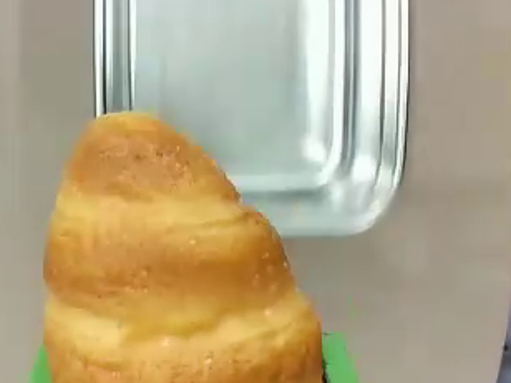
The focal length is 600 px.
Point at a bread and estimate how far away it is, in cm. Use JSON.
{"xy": [181, 368], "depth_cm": 9.6}
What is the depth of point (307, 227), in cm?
24.3
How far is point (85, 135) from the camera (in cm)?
11.4
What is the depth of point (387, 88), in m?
0.252
